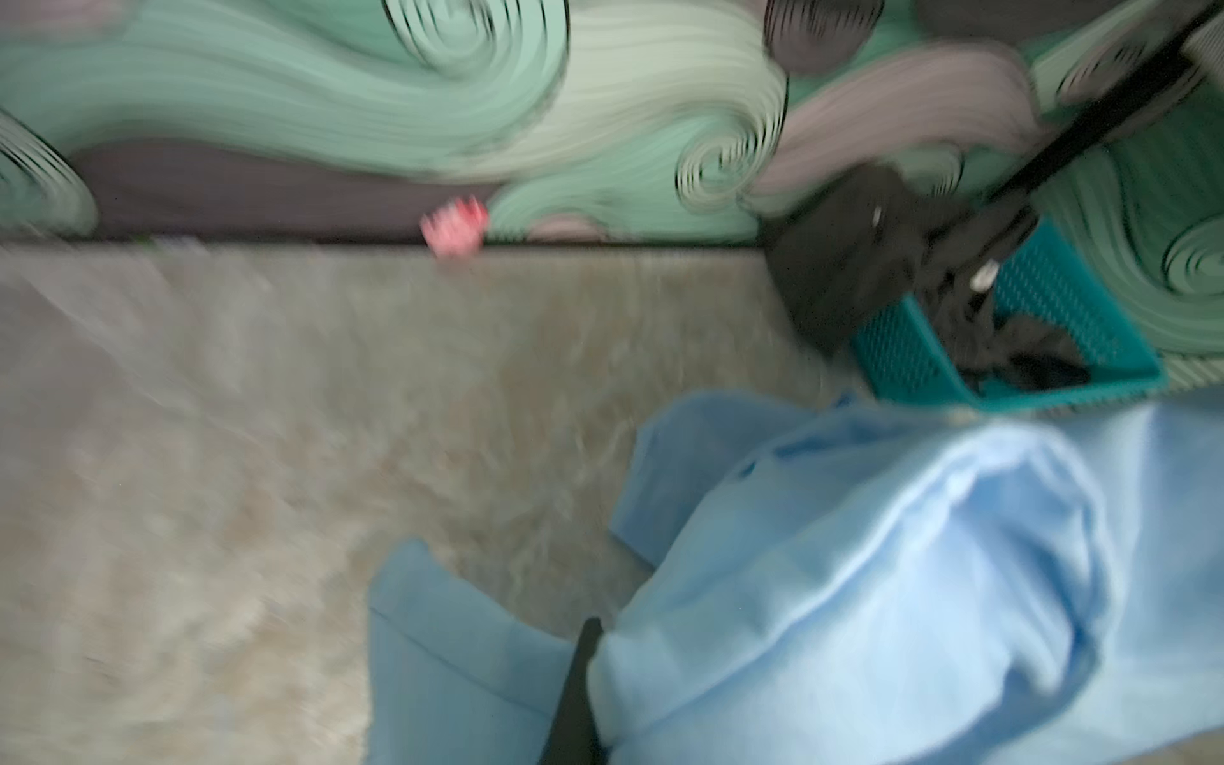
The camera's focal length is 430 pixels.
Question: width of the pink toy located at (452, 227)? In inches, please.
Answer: 2.7 in

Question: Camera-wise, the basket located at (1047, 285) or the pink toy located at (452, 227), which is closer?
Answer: the pink toy

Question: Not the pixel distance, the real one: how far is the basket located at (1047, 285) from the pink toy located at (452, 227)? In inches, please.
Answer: 30.6 in

